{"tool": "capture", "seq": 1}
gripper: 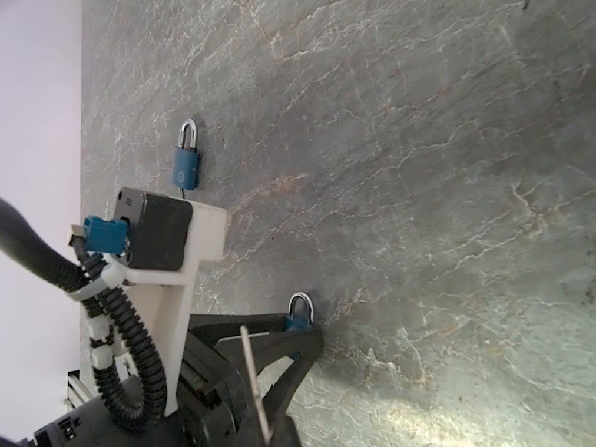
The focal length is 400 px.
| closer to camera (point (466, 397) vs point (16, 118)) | point (466, 397) |
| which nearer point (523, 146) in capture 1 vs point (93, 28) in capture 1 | point (523, 146) in capture 1 |
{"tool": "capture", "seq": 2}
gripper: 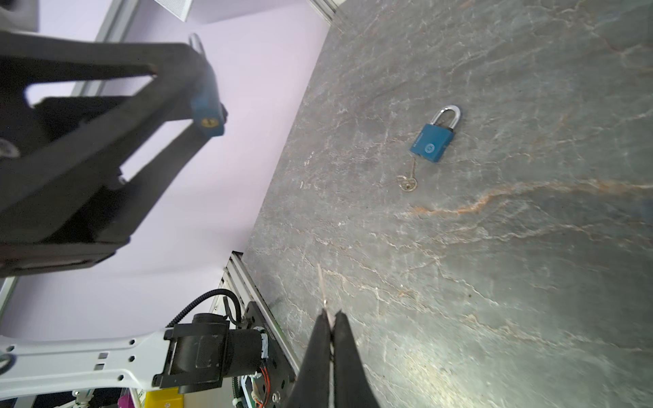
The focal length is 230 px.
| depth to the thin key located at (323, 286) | 32.4 cm |
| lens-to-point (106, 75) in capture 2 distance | 8.6 cm |
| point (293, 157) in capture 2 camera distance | 55.9 cm |
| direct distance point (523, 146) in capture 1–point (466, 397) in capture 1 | 10.9 cm |
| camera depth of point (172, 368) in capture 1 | 17.5 cm |
